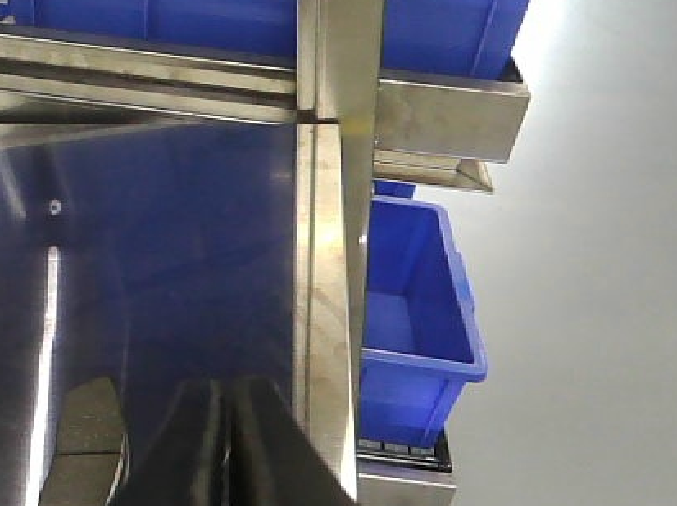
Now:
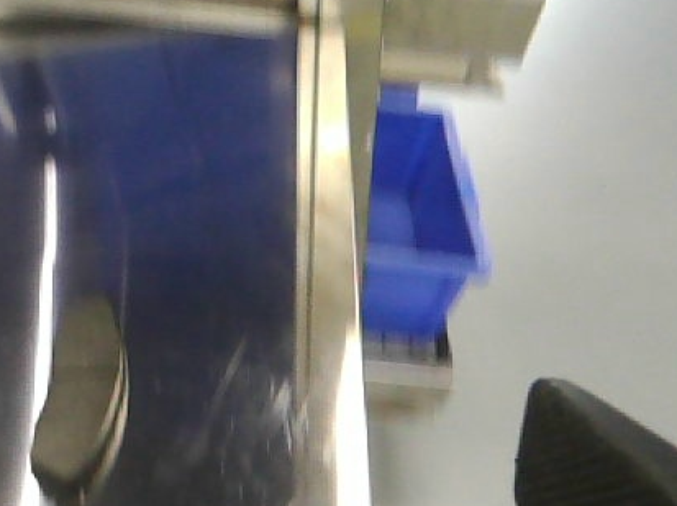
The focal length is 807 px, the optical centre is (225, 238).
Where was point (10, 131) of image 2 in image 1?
[20, 216]
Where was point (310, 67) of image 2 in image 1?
[308, 161]
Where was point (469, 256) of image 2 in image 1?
[466, 355]
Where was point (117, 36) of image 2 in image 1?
[125, 129]
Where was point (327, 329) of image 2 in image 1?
[323, 414]
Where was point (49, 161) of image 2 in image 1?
[56, 247]
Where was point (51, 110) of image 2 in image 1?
[59, 197]
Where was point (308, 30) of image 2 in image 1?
[306, 125]
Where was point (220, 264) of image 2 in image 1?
[220, 347]
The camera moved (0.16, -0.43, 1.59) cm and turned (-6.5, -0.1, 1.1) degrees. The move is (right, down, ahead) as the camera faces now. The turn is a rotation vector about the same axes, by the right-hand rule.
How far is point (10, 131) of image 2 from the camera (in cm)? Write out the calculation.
Match in image 1: (20, 216)
Lens distortion: small
Corrected for the turn = (20, 216) rotated by (6.5, 0.1, -1.1) degrees = (18, 128)
Shift in x = 18 − 10 = 8 px, too small to triangulate
Depth ≈ 54.1 cm
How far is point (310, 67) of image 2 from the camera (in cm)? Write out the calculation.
Match in image 1: (308, 161)
Lens distortion: small
Corrected for the turn = (308, 161) rotated by (6.5, 0.1, -1.1) degrees = (308, 66)
Shift in x = 308 − 310 = -2 px, too small to triangulate
Depth ≈ 57.5 cm
